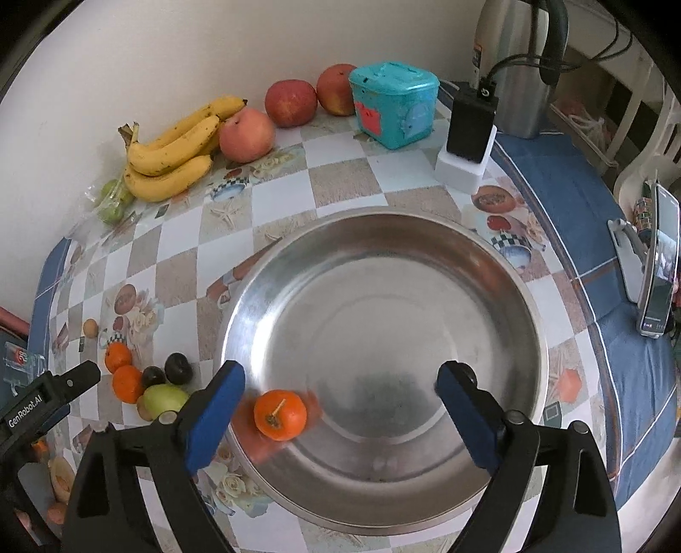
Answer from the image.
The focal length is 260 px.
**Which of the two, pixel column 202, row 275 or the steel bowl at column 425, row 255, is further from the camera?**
pixel column 202, row 275

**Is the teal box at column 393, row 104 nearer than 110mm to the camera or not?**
no

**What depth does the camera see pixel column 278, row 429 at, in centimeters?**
15.1

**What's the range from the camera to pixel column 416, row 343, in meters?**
0.187

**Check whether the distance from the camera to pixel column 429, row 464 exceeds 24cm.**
no

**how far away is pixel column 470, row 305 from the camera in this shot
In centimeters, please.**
18.6

